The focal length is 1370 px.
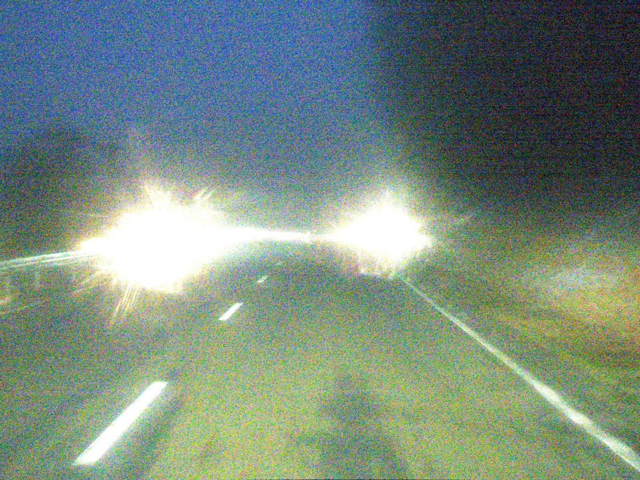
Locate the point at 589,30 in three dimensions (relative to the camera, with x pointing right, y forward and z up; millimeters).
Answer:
(6552, 33208, 5053)

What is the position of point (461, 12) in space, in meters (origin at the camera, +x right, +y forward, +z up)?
(4.07, 39.37, 6.51)

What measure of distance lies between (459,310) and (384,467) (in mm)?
14901

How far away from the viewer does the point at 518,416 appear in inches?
427

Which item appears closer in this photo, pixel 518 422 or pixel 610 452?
pixel 610 452

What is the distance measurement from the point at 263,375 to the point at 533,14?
23039mm

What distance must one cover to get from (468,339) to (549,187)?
2539 centimetres

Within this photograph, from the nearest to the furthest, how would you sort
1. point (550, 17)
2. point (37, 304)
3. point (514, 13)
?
point (37, 304), point (550, 17), point (514, 13)

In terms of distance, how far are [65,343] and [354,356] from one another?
374 centimetres

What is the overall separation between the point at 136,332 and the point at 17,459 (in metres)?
9.32

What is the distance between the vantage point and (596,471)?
8363 millimetres

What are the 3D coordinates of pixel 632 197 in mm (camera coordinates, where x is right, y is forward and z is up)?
(6356, 27796, 853)

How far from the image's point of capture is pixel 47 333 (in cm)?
1769

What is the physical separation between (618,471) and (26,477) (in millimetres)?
3540

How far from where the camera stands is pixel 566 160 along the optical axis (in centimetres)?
4193

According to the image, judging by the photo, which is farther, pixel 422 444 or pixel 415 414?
pixel 415 414

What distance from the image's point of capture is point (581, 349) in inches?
584

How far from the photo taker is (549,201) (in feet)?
134

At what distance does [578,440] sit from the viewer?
985 cm

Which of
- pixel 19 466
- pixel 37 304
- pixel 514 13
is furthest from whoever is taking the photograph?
pixel 514 13

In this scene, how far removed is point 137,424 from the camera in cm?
1015

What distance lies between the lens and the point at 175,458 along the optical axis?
8901 mm

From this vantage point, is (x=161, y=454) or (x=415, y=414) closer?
(x=161, y=454)
